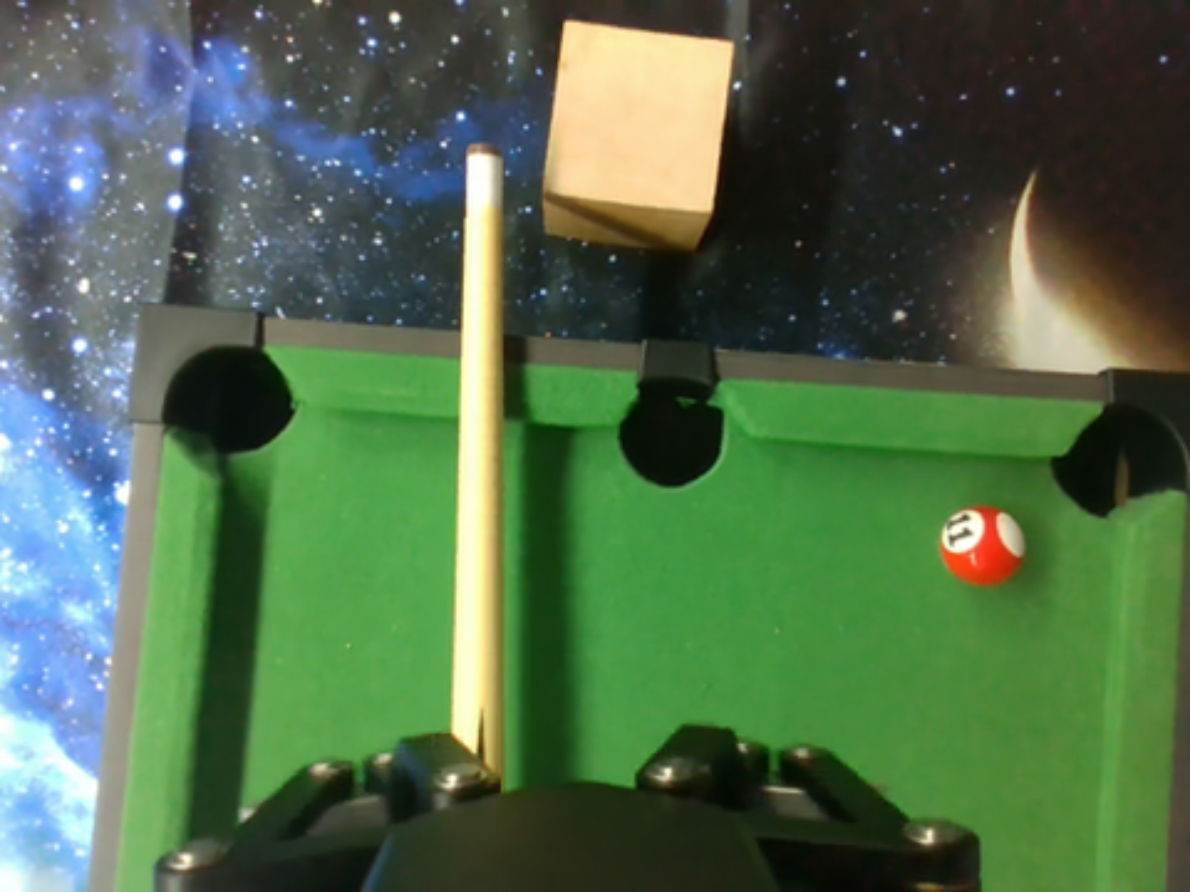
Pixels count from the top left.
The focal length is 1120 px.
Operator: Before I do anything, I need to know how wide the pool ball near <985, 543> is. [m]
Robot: 0.025 m.
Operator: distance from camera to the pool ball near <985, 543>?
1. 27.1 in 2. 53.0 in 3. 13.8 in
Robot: 3
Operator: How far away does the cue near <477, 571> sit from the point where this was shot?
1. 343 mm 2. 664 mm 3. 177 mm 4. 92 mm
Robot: 1
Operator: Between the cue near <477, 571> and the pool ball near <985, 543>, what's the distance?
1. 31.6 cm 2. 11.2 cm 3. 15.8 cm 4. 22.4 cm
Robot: 3
